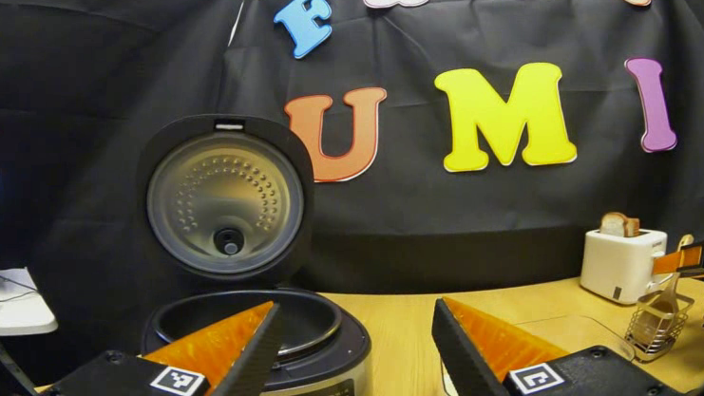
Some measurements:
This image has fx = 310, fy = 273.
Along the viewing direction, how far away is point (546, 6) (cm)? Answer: 53.4 centimetres, roughly.
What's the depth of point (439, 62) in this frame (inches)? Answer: Point (439, 62) sits about 26.9 inches away.
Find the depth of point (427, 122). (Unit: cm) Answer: I'd estimate 70.2 centimetres.
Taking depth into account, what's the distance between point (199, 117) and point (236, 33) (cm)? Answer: It's about 101.7 centimetres.
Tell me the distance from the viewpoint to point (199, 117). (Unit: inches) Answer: I'd estimate 11.0 inches.
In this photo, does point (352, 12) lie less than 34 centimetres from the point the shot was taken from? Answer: No.
